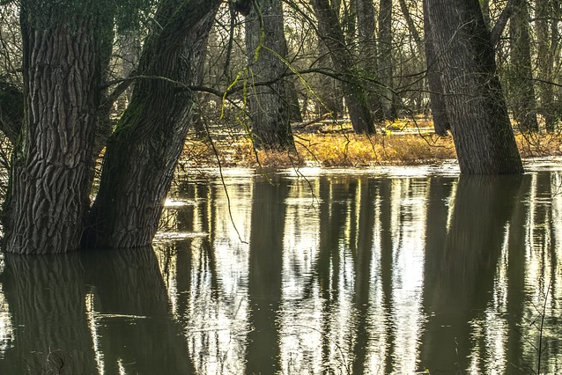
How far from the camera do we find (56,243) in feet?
43.7

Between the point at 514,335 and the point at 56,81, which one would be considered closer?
the point at 514,335

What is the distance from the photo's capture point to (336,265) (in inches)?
493

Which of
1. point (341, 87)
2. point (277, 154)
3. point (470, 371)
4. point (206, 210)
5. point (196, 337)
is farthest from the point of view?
point (277, 154)

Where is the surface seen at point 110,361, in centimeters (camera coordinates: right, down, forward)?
(-126, 129, 825)

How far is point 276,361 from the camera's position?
314 inches

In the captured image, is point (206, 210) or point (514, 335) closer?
point (514, 335)

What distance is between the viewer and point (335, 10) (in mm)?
14411

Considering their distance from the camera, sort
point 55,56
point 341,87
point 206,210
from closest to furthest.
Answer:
point 55,56 → point 341,87 → point 206,210

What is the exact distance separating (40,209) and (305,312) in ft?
15.3

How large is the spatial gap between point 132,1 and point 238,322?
151 inches

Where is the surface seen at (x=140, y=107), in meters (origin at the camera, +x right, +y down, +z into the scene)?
(-1.64, -0.93, 13.20)

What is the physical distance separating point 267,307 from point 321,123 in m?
22.5

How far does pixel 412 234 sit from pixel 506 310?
5.19 m

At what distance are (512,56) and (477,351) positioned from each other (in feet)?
33.3

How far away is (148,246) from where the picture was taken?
1416 cm

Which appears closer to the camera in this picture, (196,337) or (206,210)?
(196,337)

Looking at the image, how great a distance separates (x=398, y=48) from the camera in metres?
18.3

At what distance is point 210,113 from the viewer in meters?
14.3

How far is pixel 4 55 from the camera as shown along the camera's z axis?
1313cm

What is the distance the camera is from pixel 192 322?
955cm

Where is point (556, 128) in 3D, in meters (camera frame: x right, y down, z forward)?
(4.19, -0.89, 16.93)

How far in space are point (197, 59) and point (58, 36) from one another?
1.60 meters
